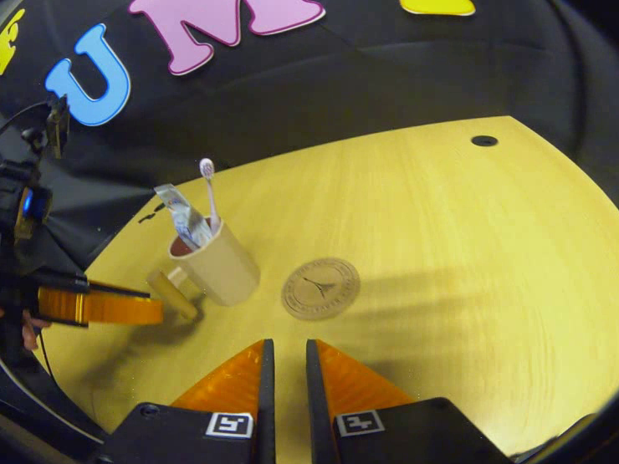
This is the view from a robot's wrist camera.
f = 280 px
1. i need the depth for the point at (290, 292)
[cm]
29.8 cm
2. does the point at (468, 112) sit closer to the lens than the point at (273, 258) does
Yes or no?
no
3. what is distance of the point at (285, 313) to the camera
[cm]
27.5 cm
